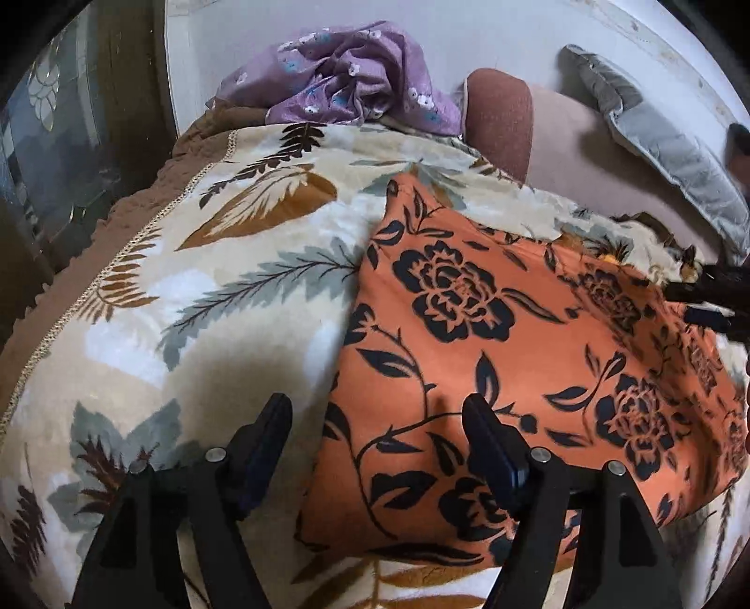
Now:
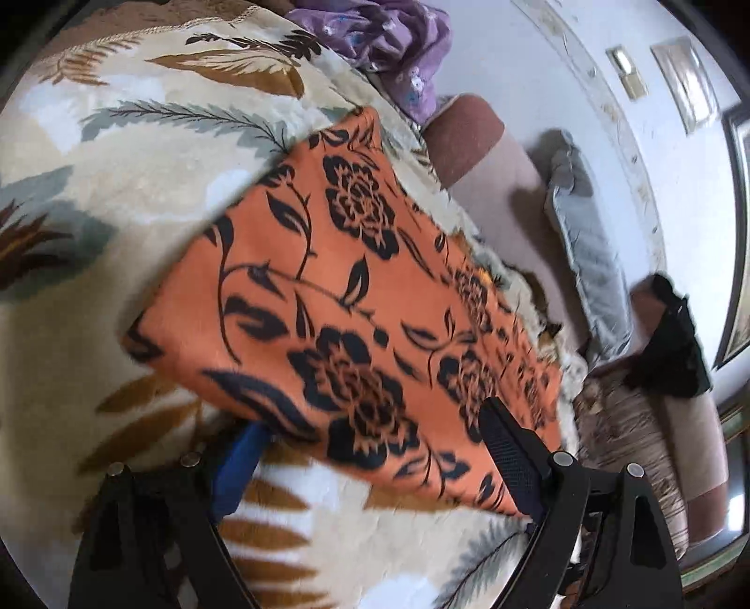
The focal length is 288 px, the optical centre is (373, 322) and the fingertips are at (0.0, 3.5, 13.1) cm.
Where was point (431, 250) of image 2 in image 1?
[546, 278]
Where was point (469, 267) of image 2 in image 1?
[589, 262]
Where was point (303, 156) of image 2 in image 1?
[372, 283]
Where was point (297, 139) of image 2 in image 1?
[361, 247]
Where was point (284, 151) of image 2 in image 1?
[356, 268]
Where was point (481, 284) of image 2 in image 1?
[607, 273]
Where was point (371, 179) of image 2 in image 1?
[450, 252]
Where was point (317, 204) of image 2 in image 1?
[411, 330]
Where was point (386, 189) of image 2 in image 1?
[471, 251]
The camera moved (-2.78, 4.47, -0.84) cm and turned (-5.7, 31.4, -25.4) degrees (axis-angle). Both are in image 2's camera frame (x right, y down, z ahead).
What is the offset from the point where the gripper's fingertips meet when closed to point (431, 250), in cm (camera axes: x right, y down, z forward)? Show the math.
In image 1: (546, 278)
Lens distortion: too large to triangulate
Estimated depth ≈ 22.2 cm
Right of the camera ≈ 4.6 cm
Down from the camera ≈ -5.7 cm
Offset = (right, down, depth) - fingertips = (4.6, -5.7, 22.2) - (0.0, 3.5, 13.1) = (4.6, -9.2, 9.1) cm
Would closing now pinch that exact spot? no
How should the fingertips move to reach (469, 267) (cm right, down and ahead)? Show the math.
In image 1: (589, 262)
Lens distortion: too large to triangulate
Estimated depth ≈ 30.8 cm
Right of the camera ≈ 10.8 cm
Down from the camera ≈ -6.2 cm
Offset = (right, down, depth) - fingertips = (10.8, -6.2, 30.8) - (0.0, 3.5, 13.1) = (10.8, -9.7, 17.7) cm
Would closing now pinch that exact spot? no
